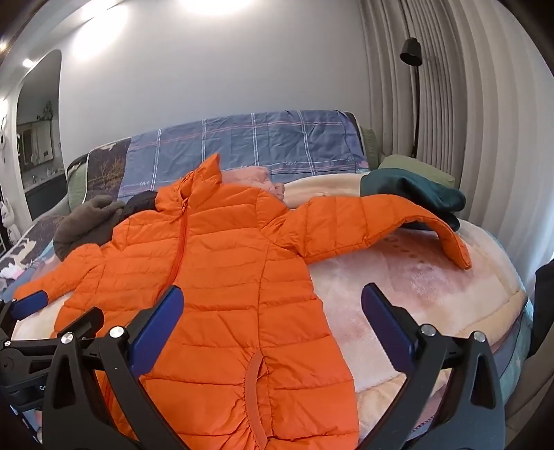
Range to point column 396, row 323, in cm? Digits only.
7.1
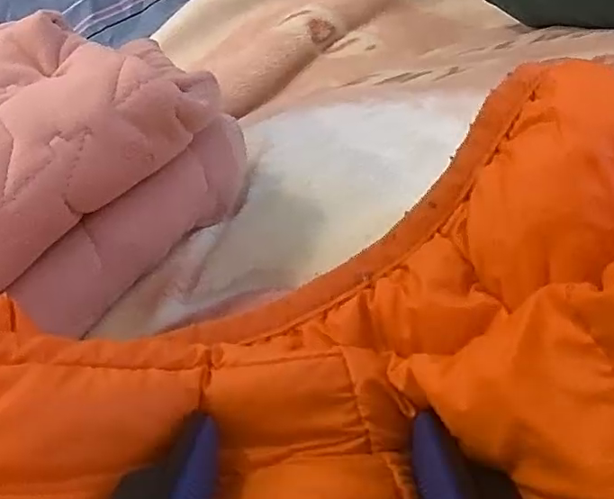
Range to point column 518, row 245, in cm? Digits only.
11.1
